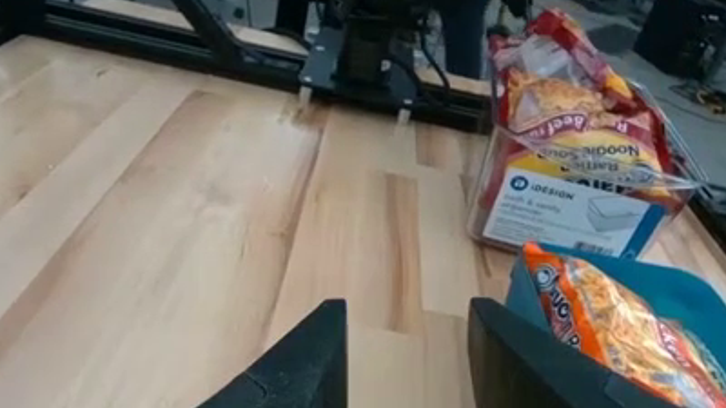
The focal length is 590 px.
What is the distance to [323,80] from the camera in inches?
24.40

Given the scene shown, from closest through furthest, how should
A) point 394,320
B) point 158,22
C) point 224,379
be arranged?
point 224,379 → point 394,320 → point 158,22

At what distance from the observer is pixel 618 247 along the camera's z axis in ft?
1.419

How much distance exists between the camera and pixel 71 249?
1.181 feet

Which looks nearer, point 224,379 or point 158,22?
point 224,379

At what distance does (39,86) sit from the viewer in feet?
1.723

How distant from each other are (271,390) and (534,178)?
374 millimetres

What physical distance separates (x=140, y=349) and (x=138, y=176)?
17.2cm

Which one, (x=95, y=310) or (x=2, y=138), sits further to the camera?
(x=2, y=138)

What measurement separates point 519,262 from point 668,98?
12.825 ft

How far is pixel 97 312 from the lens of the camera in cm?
32.2

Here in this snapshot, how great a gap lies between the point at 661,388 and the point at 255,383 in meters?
0.227

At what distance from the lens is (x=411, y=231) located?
45.9 centimetres

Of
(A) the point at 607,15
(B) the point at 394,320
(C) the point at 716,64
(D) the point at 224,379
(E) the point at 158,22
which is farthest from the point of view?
(A) the point at 607,15

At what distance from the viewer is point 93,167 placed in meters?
0.437

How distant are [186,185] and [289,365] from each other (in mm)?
390

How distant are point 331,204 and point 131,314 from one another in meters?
0.186

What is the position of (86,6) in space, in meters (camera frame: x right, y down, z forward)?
(-0.313, -0.223, 0.665)

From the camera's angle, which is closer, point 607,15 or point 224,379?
point 224,379

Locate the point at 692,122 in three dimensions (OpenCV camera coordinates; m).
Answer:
(1.915, -0.473, 3.417)

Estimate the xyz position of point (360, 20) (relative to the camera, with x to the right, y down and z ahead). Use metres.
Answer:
(-0.003, -0.186, 0.602)

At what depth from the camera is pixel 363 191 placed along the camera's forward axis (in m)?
0.494

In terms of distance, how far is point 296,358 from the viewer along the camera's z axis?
7.8 cm
